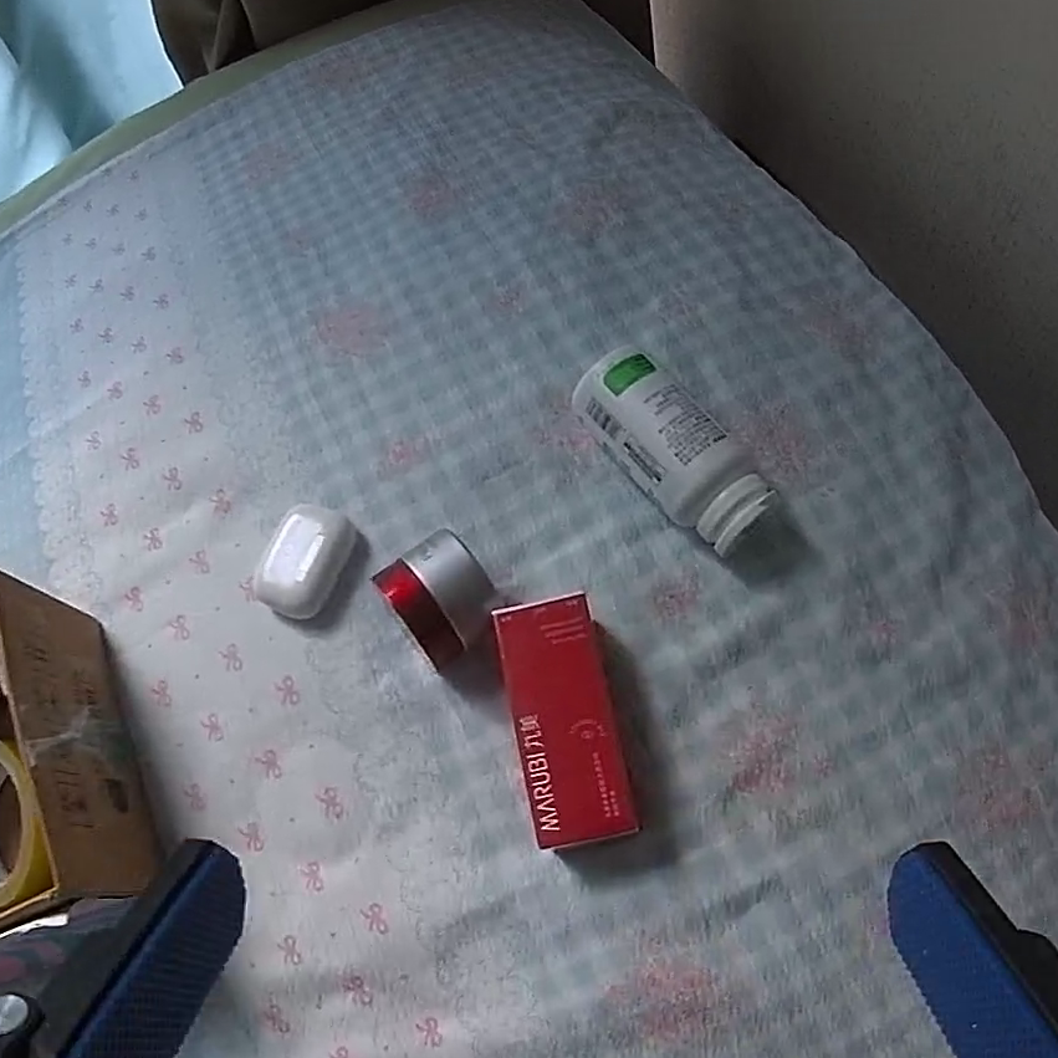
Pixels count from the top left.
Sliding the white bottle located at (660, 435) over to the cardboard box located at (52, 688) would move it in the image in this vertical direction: down.
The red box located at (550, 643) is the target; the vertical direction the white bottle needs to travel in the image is down.
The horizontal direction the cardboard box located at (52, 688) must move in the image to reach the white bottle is right.
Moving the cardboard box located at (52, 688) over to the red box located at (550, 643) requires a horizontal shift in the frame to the right.
